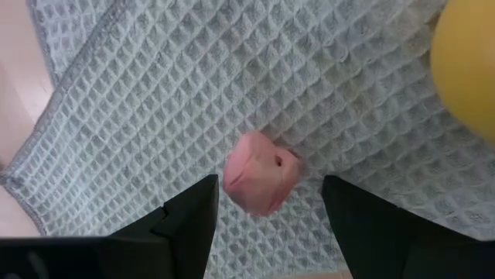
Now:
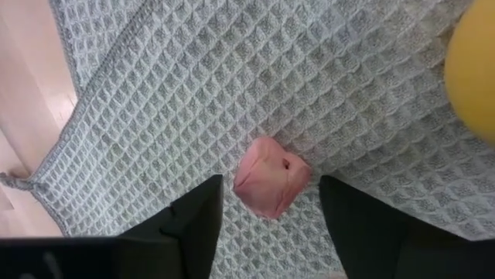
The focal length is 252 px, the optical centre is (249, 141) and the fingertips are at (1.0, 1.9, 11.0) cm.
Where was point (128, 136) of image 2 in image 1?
[109, 127]
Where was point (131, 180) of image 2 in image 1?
[112, 174]
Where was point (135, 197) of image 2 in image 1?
[117, 192]
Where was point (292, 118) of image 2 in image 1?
[281, 111]
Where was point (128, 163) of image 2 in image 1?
[109, 157]
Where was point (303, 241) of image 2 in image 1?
[291, 237]
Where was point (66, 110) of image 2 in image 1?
[40, 100]
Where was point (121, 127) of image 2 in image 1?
[102, 118]
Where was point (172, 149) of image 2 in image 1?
[156, 142]
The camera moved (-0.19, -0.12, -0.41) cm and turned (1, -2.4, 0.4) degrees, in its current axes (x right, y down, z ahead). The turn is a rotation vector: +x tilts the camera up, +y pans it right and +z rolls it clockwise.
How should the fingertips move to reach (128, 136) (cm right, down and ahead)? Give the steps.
In image 1: (109, 127)
Lens distortion: small
Corrected for the turn = (109, 127) rotated by (-1, 2.4, -0.4) degrees = (123, 133)
Parallax in x = 123 - 128 = -5 px, too small to triangulate
Depth by eye ≈ 12.9 cm
Right of the camera = (x - centre x) × depth / focal length = (128 - 249) × 12.9 / 252 = -6.2 cm
Down from the camera = (y - centre y) × depth / focal length = (136 - 141) × 12.9 / 252 = -0.3 cm
Offset = (right, down, depth) - fingertips = (-6.2, -0.3, 12.9) - (1.0, 1.9, 11.0) = (-7.2, -2.2, 1.9) cm
Between the fingers? no
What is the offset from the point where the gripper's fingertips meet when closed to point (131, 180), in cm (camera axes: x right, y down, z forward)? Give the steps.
In image 1: (112, 174)
Lens distortion: small
Corrected for the turn = (112, 174) rotated by (-1, 2.4, -0.4) degrees = (125, 179)
Parallax in x = 125 - 131 = -6 px, too small to triangulate
Depth by eye ≈ 13.9 cm
Right of the camera = (x - centre x) × depth / focal length = (131 - 249) × 13.9 / 252 = -6.5 cm
Down from the camera = (y - centre y) × depth / focal length = (180 - 141) × 13.9 / 252 = 2.2 cm
Offset = (right, down, depth) - fingertips = (-6.5, 2.2, 13.9) - (1.0, 1.9, 11.0) = (-7.5, 0.3, 2.9) cm
Between the fingers? no
